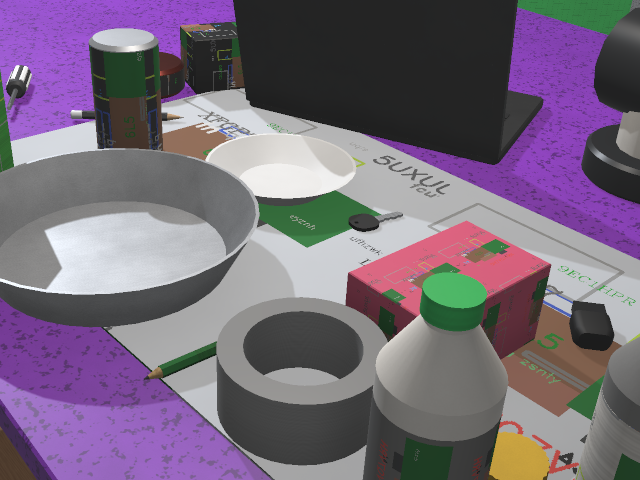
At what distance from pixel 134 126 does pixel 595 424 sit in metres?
0.541

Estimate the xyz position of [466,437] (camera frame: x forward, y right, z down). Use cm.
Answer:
(39.8, 6.9, 9.3)

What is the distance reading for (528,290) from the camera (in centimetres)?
58.9

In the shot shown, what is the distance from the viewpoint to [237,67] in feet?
3.401

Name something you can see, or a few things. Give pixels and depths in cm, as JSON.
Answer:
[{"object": "key", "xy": [370, 221], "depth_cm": 76.6}]

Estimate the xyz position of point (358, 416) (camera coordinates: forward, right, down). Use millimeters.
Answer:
(503, 23, 106)

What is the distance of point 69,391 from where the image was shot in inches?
21.88

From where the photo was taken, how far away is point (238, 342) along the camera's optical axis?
529 millimetres

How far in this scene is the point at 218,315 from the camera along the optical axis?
634mm

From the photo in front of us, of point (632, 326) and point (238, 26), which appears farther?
point (238, 26)

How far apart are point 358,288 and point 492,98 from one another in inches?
13.99

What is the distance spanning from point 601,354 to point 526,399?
0.281 feet

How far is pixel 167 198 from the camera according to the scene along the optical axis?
2.528ft

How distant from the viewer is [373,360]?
20.50 inches

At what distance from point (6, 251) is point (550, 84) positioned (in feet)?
2.479

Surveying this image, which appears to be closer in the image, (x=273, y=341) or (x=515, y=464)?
(x=515, y=464)

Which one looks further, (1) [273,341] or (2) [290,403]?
(1) [273,341]

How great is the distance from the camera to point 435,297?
38.7 centimetres
